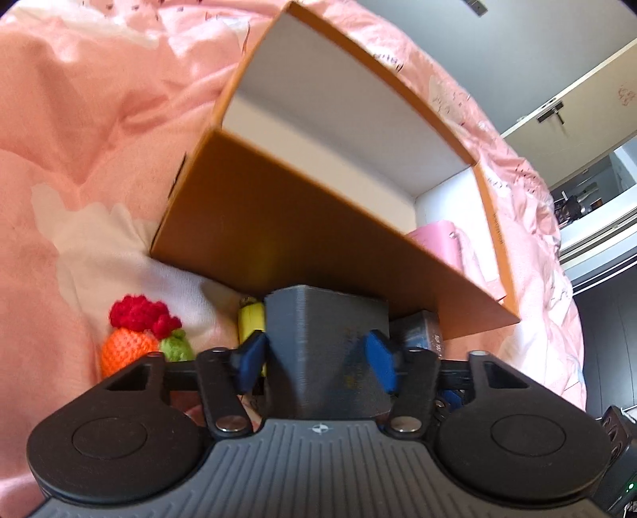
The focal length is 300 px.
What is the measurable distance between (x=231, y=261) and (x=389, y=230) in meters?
0.083

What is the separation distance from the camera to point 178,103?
217 mm

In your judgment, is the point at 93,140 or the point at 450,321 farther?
the point at 450,321

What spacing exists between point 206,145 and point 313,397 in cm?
11.1

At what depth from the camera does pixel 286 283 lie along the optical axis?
171 mm

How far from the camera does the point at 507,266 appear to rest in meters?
0.264

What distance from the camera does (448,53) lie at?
4.448 ft

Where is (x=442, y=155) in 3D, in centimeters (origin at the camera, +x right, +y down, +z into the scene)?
(15.1, -13.5, 32.4)

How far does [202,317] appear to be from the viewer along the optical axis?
0.512ft

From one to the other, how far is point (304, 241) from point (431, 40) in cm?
192.6

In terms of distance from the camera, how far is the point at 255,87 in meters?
0.262

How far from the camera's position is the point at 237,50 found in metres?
0.280

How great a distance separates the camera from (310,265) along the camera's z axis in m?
0.151

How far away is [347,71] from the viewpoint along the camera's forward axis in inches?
9.44

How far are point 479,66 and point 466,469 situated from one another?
2099mm

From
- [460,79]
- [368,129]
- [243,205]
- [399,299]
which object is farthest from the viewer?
[460,79]

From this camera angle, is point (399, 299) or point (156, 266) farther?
point (399, 299)

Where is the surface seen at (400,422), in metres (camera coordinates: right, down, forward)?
(0.019, 0.036, 0.060)

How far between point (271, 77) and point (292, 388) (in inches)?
10.82

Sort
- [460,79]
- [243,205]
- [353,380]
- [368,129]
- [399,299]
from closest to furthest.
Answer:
[243,205] < [353,380] < [399,299] < [368,129] < [460,79]

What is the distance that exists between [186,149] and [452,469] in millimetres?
242

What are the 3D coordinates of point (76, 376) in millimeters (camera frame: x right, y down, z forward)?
(-102, 46, 87)

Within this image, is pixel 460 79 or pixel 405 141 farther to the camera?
pixel 460 79
